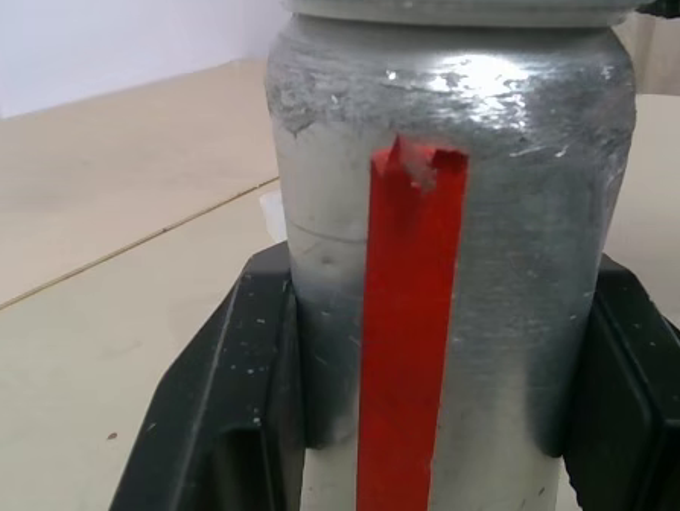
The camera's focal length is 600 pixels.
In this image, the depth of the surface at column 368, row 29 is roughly 2 inches.
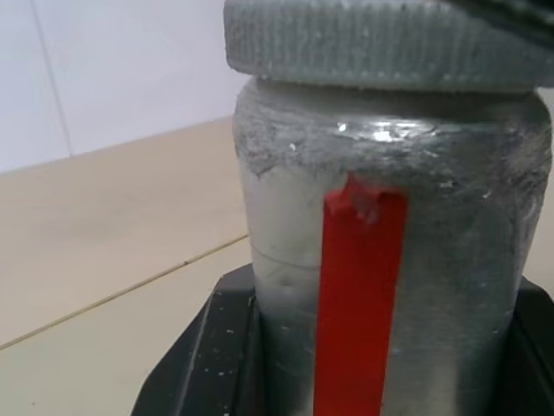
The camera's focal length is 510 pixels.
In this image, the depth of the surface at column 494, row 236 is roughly 2 inches.
